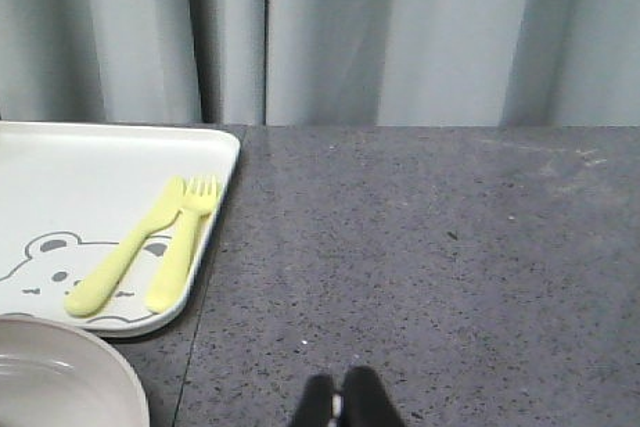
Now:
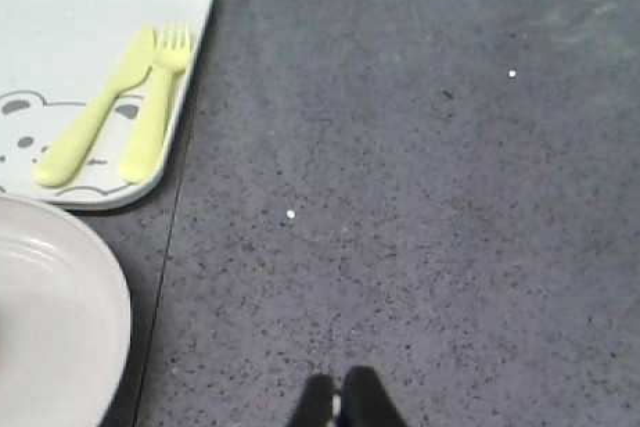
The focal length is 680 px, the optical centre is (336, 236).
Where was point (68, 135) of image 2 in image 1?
[99, 269]
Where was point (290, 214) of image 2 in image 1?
[304, 342]
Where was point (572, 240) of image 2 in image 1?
[577, 369]
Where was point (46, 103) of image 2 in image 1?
[81, 242]
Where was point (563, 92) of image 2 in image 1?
[560, 234]
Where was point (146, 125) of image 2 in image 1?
[172, 261]
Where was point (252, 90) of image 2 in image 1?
[271, 231]
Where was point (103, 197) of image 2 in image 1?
[128, 325]
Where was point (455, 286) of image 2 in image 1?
[463, 411]
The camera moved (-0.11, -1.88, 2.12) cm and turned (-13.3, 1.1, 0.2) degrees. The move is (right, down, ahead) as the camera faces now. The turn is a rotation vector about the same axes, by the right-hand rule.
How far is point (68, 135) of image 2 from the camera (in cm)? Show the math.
Same point in image 1: (99, 269)
Lens distortion: small
Without the rotation = (99, 269) rotated by (13.3, -1.1, -0.2) degrees = (80, 110)
Parallax in y = 110 − 135 = -25 px
Pixels from centre = 110 − 236 = -126 px
Depth = (focal length × move down − pixels from centre × move ahead) ÷ parallax = (680 × (-1.88) − (-126) × 2.12) ÷ (-25) = (-1278.4 − (-267.12)) ÷ (-25) = -1011.28 ÷ (-25) = 40.5 cm
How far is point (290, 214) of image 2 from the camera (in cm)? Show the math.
Same point in image 1: (304, 342)
Lens distortion: small
Without the rotation = (304, 342) rotated by (13.3, -1.1, -0.2) degrees = (291, 183)
Parallax in y = 183 − 214 = -31 px
Pixels from centre = 183 − 236 = -53 px
Depth = (focal length × move down − pixels from centre × move ahead) ÷ parallax = (680 × (-1.88) − (-53) × 2.12) ÷ (-31) = (-1278.4 − (-112.36)) ÷ (-31) = -1166.04 ÷ (-31) = 37.6 cm
